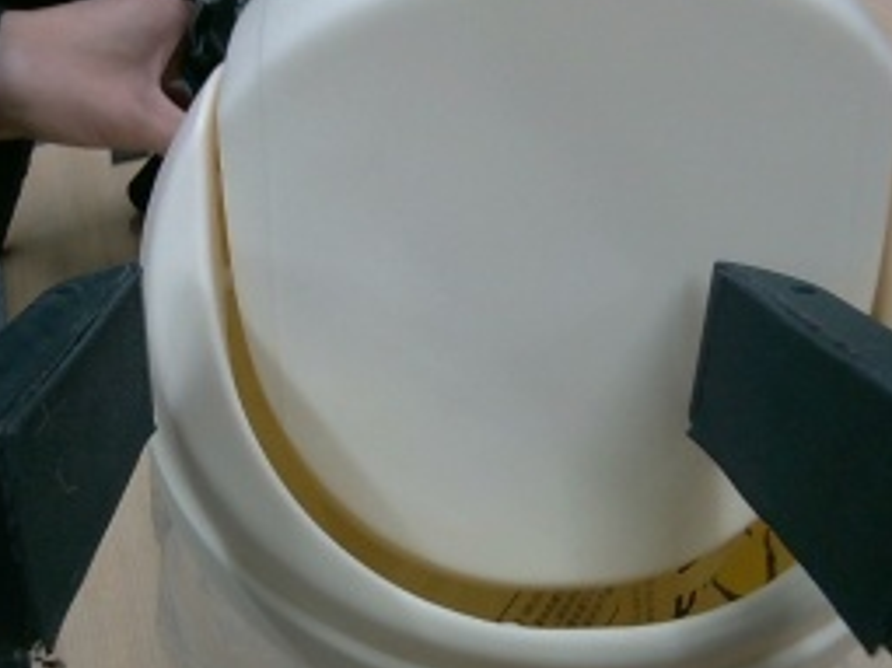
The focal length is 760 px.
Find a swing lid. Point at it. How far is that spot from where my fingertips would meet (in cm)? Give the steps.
Where the fingertips would meet: pixel (419, 302), depth ≈ 11.2 cm
Swing lid: pixel (529, 187), depth ≈ 10.4 cm
Ahead = object depth − fingertip depth = 10.4 − 11.2 = -0.8 cm
Right of the fingertips ≈ 1.4 cm
Down from the fingertips ≈ -1.6 cm
Distance = √(ahead² + right² + down²) = √((-0.8)² + 1.4² + (-1.6)²) = 2.3 cm
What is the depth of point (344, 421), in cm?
11.0
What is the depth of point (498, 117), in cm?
10.2
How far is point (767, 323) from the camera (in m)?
0.078
